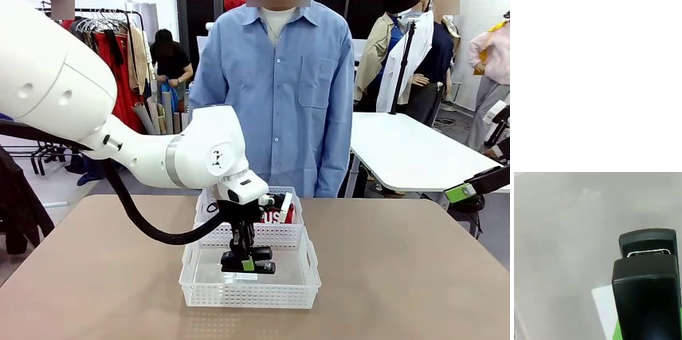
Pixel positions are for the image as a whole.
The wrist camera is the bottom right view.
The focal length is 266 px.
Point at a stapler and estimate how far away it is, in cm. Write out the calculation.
Pixel: (648, 338)
Edge pixels: (620, 326), (681, 322)
Apparent size = √((681 − 620)² + (326 − 322)²) = 61 px
Physical size ≈ 2.6 cm
Distance = focal length × physical size / apparent size = 266 × 2.6 / 61 = 11.3 cm
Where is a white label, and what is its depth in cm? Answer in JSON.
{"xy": [600, 302], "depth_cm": 21.2}
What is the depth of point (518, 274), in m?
0.21
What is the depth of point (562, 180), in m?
0.20
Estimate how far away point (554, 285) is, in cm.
21.1
